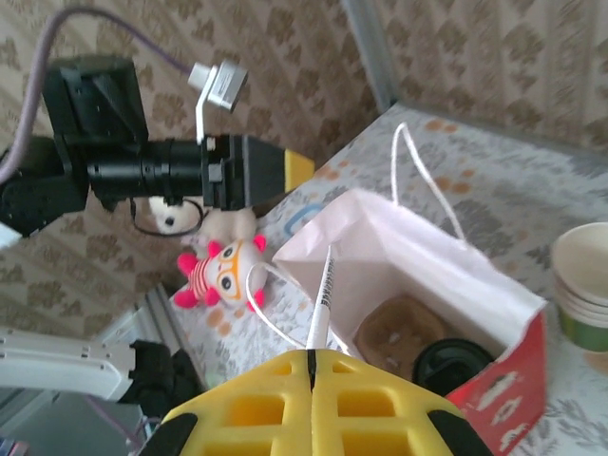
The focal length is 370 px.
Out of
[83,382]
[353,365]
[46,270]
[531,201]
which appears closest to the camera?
[353,365]

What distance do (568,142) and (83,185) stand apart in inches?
29.22

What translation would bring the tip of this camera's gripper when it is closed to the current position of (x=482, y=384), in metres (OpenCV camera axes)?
(0.113, 0.067, 0.147)

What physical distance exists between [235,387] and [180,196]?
0.306m

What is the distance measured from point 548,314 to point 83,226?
79.3 centimetres

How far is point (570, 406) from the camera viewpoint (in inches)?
16.16

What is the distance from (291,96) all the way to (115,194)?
575 mm

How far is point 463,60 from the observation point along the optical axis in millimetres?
709

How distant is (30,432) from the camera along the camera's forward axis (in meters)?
0.734

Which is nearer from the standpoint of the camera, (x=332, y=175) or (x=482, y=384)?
(x=482, y=384)

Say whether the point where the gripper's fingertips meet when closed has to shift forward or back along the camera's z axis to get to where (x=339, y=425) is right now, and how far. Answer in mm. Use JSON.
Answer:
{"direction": "back", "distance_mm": 34}

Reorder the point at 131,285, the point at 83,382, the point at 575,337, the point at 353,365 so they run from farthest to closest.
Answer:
the point at 131,285 > the point at 83,382 > the point at 575,337 > the point at 353,365

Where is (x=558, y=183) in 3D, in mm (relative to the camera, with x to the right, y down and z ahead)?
(403, -70, 589)

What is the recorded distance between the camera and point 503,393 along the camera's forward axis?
0.279 m

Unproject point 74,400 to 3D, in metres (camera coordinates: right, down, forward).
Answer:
(-0.469, 0.349, 0.740)

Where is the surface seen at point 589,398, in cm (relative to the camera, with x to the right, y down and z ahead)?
(31.4, 19.0, 40.8)

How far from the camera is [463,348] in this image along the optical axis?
1.234 ft

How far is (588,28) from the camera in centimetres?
50.3

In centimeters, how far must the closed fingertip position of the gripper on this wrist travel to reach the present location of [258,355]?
56.8

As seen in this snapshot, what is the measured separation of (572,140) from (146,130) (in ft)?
2.242

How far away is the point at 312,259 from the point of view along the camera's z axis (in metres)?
0.400

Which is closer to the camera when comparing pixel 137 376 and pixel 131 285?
pixel 137 376

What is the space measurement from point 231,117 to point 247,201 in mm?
526

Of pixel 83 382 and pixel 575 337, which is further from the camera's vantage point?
pixel 83 382

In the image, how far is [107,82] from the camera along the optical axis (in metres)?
0.289

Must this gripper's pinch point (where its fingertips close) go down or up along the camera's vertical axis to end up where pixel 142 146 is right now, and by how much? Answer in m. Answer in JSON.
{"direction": "up", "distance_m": 0.107}

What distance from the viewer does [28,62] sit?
0.562 m
